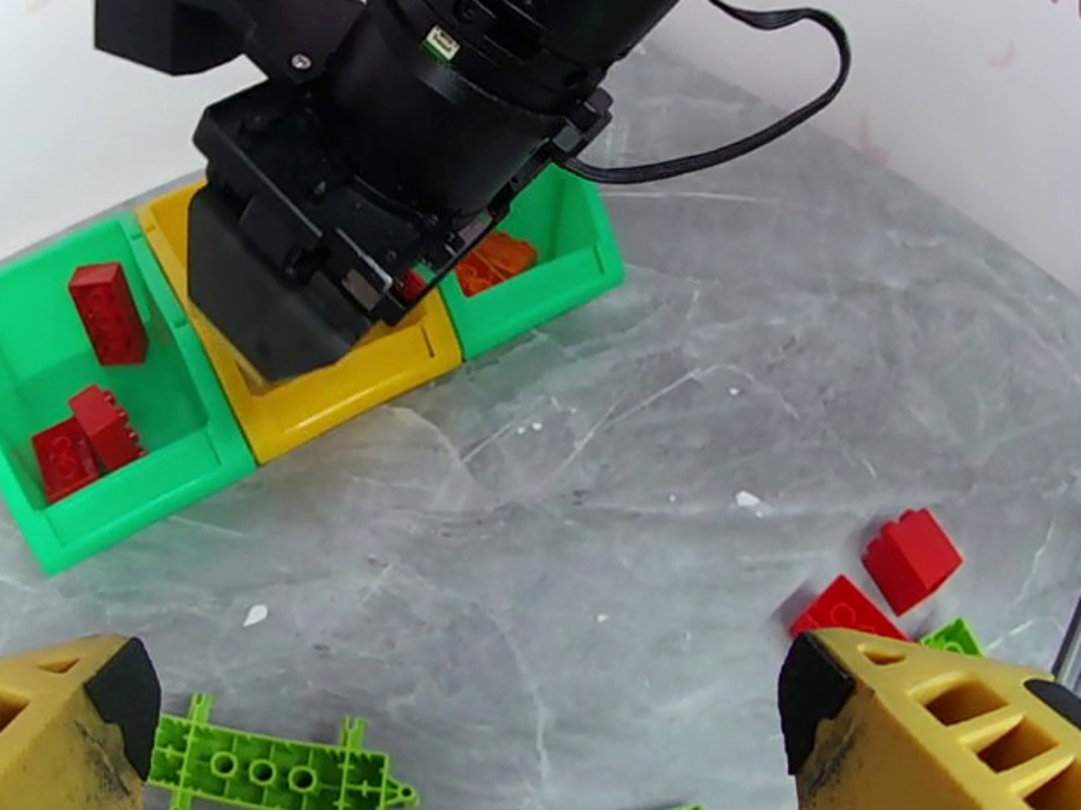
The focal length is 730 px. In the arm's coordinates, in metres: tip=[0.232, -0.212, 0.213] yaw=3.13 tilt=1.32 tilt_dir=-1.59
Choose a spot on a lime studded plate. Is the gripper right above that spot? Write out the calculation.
Lime studded plate: pixel (275, 767)
Spot straight below the gripper: below the picture
Error right in the picture ≈ -0.074 m
Error up in the picture ≈ 0.026 m
Picture right, in the arm's axes = (cos(yaw), sin(yaw)) = (cos(3.13), sin(3.13)) = (-1.000, 0.012)
Picture up, in the arm's axes = (-sin(yaw), cos(yaw)) = (-0.012, -1.000)
Move = error right × picture right + error up × picture up = -0.074 × (-1.000, 0.012) + 0.026 × (-0.012, -1.000) = (0.074, -0.027) m
New position = tip + move = (0.232, -0.212) + (0.074, -0.027) = (0.306, -0.239) m
Length of the move = √(0.074² + (-0.027)²) = 0.079 m
Lined up (within 0.02 m)? 0.079 ≥ 0.02, so no
